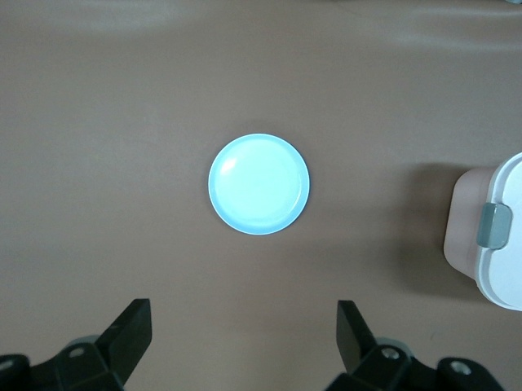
To avoid the box at (497, 245), the gripper should sidestep left.
the on-screen vertical direction for getting the pale blue plate at (258, 183) to the box at (497, 245) is down
Which way the box at (497, 245) moves to reach the pale blue plate at (258, 183), left or right in the image: left.
